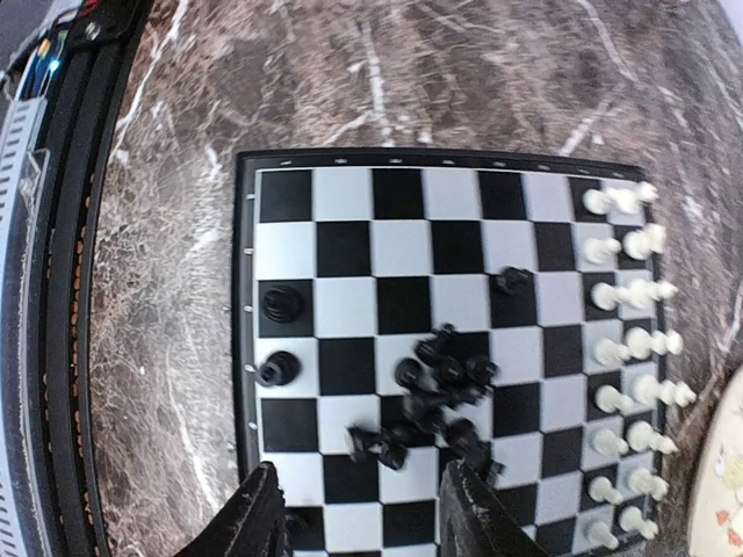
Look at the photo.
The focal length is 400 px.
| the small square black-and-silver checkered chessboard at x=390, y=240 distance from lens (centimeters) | 22 |
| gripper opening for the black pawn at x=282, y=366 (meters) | 0.02 |
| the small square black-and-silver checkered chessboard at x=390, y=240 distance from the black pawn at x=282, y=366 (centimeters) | 9 |
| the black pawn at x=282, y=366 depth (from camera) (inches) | 8 |
